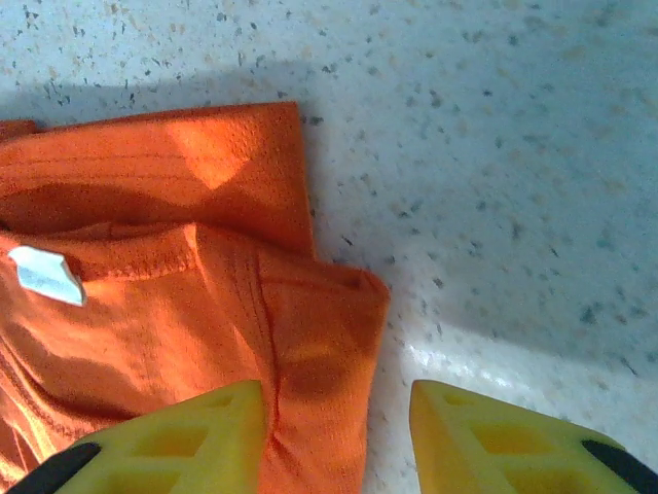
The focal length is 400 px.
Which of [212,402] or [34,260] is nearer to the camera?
[212,402]

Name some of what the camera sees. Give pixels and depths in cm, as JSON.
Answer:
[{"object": "t-shirt", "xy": [155, 288], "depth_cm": 12.0}, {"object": "white label", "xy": [45, 276], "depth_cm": 12.3}]

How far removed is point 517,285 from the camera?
9.7 centimetres

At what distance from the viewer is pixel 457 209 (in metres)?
0.097

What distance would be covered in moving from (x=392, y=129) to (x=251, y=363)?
0.246ft

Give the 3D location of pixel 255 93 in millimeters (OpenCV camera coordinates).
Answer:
(-20, -43, 108)

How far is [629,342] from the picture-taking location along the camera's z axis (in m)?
0.090

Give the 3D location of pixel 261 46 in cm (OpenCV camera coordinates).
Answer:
(-1.8, -5.3, 10.3)

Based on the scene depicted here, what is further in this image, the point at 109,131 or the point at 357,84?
the point at 109,131

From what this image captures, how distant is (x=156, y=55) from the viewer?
4.61 inches

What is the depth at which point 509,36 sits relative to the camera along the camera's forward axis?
8.1 centimetres

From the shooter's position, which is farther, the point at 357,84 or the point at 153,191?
the point at 153,191

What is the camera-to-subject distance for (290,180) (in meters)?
0.105

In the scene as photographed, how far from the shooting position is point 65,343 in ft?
0.456

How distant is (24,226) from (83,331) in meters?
0.042

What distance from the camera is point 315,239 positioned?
0.115 m

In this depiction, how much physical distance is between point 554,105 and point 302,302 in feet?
0.233

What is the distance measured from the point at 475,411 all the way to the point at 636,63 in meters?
0.071
